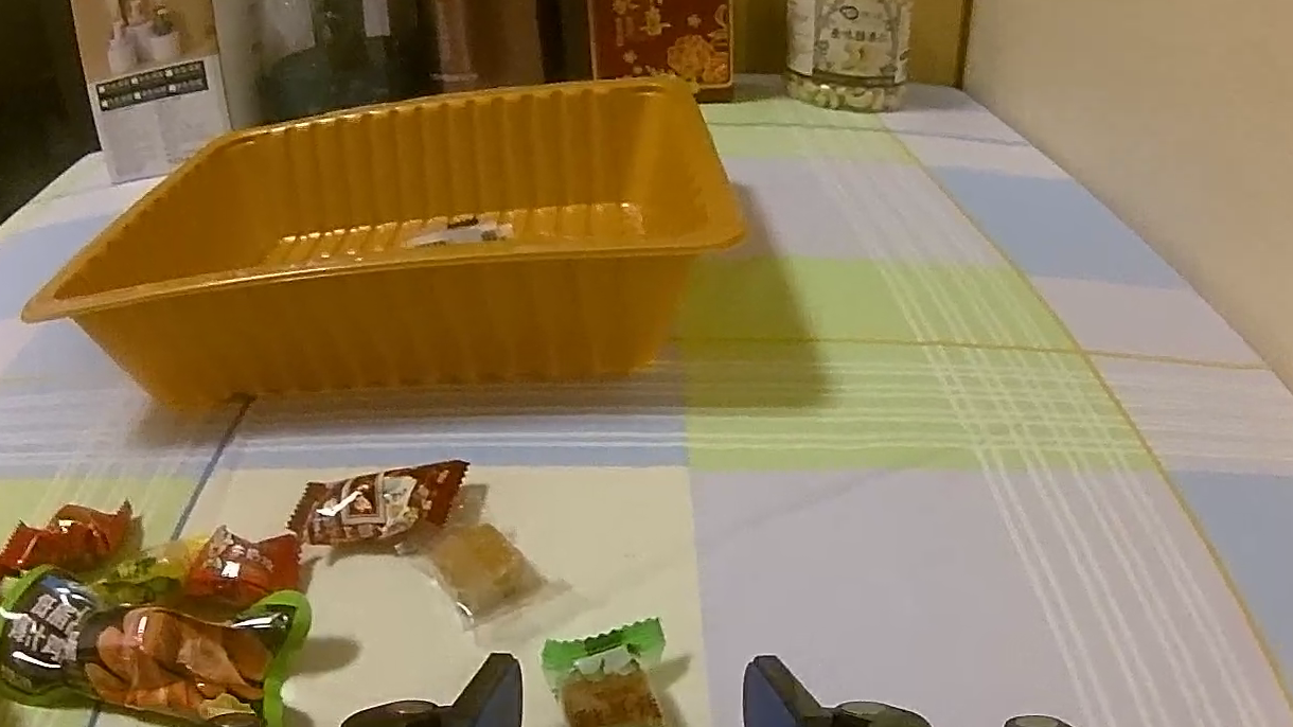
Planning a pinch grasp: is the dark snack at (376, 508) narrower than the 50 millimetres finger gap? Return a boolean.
True
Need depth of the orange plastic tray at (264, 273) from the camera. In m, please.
Around 0.231 metres
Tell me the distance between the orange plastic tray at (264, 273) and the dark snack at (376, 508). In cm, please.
Around 8.8 centimetres
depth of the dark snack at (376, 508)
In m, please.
Around 0.220 metres
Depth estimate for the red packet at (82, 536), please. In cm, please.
Around 21.6 centimetres
